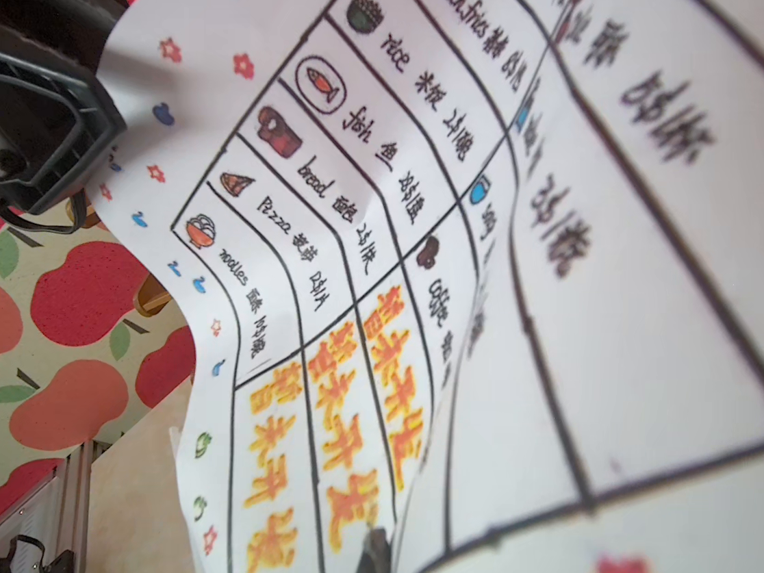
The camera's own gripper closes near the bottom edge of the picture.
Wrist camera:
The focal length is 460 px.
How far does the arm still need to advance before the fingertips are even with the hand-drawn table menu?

about 0.097 m

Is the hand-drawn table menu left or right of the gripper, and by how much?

right 0.006 m

